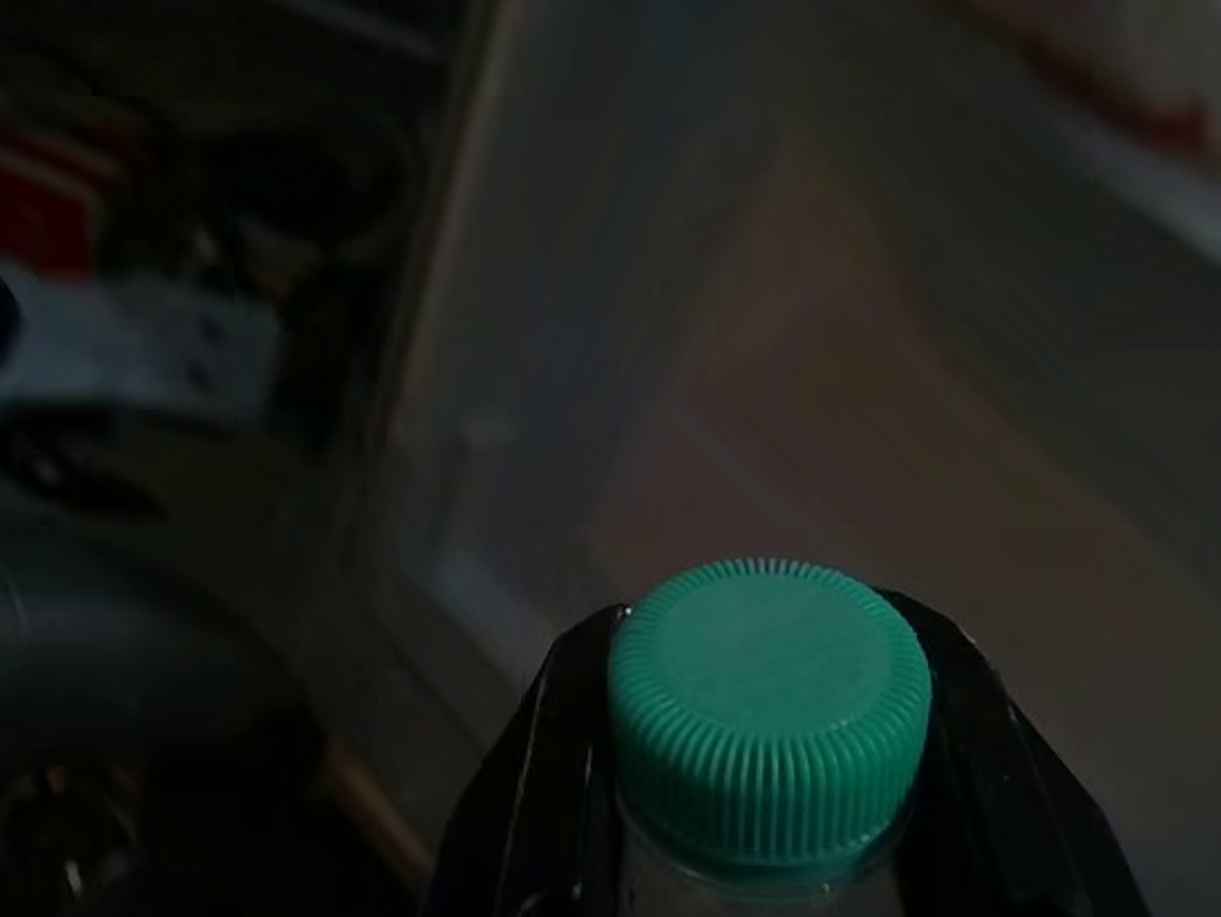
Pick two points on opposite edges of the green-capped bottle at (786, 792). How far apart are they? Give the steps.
Physical size ≈ 2.3 cm
Edge pixels: (620, 792), (906, 792)
Size in the image = 906 - 620 = 286 px
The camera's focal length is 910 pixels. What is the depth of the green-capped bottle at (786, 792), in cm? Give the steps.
Depth = focal length · physical size / size in the image = 910 · 2.3 / 286 = 7.3 cm
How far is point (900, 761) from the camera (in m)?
0.071
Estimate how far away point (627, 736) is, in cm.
7.2
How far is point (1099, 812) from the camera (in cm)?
7.0
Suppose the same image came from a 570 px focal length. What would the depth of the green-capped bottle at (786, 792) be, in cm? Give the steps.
Depth = focal length · physical size / size in the image = 570 · 2.3 / 286 = 4.6 cm
